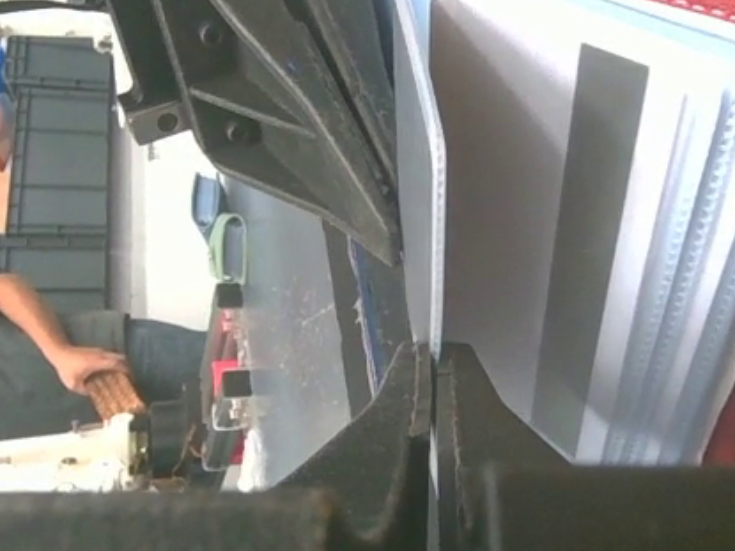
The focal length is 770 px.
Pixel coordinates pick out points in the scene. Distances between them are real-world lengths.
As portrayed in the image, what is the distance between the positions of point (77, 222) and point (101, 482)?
5.259 feet

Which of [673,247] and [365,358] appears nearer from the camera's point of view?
[673,247]

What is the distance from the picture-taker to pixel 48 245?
99.00 inches

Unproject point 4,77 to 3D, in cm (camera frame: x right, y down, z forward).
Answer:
(-117.2, -64.7, 260.8)

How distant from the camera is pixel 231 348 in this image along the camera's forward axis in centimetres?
95.3

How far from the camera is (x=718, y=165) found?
0.11m

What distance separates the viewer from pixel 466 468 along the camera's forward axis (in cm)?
8.2

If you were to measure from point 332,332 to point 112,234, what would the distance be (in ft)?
7.26

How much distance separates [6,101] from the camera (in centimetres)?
257.9

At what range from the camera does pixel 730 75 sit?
0.329 feet

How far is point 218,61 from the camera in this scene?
8.24 inches

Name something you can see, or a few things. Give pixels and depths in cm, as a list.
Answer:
- pale card (583, 232): 13.1 cm

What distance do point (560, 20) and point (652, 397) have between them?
0.07 m

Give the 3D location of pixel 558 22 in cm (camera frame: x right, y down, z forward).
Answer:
(3.1, -4.1, 12.2)

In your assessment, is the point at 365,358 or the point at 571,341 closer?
the point at 571,341

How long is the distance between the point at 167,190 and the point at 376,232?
2.50m

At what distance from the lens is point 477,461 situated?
8.4 cm

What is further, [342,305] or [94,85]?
[94,85]
